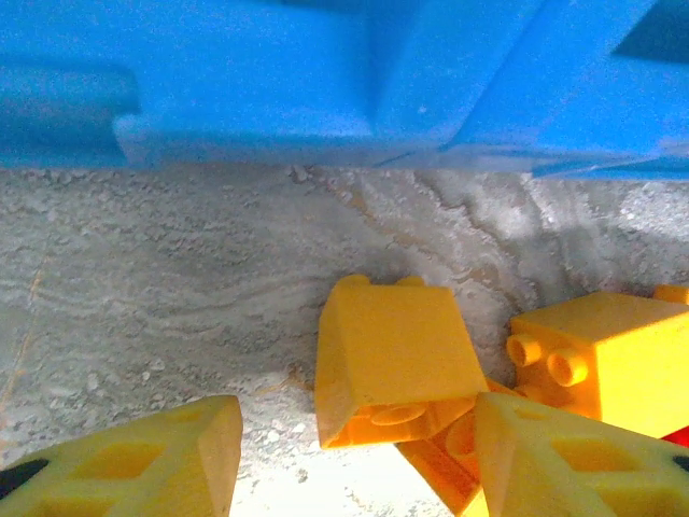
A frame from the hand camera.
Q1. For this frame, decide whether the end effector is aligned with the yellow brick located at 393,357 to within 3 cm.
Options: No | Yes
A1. Yes

